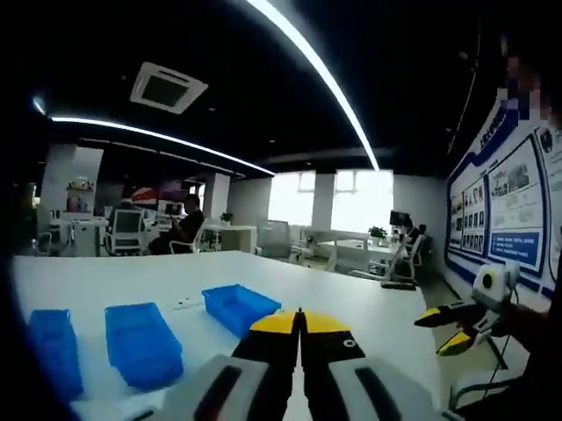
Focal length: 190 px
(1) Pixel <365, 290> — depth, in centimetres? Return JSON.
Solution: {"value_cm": 66.1}
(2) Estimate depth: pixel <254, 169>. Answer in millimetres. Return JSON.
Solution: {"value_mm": 5552}
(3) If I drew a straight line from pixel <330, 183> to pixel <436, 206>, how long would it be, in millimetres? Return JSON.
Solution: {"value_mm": 3003}
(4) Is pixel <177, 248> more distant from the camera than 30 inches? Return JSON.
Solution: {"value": true}
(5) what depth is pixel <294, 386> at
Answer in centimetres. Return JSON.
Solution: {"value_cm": 20.1}
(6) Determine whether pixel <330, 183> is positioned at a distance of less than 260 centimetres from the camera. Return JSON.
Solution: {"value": false}
